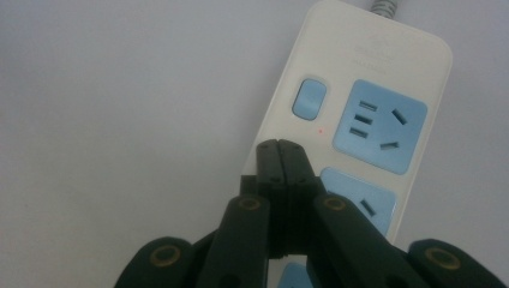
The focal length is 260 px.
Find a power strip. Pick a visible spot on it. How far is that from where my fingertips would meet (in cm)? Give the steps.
Where the fingertips would meet: pixel (274, 159), depth ≈ 11.2 cm
Power strip: pixel (354, 106), depth ≈ 11.6 cm
Ahead = object depth − fingertip depth = 11.6 − 11.2 = 0.4 cm
Right of the fingertips ≈ 3.6 cm
Down from the fingertips ≈ -2.3 cm
Distance = √(ahead² + right² + down²) = √(0.4² + 3.6² + (-2.3)²) = 4.3 cm
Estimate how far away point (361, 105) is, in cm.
11.7
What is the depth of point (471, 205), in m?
0.141
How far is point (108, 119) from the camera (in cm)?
14.6
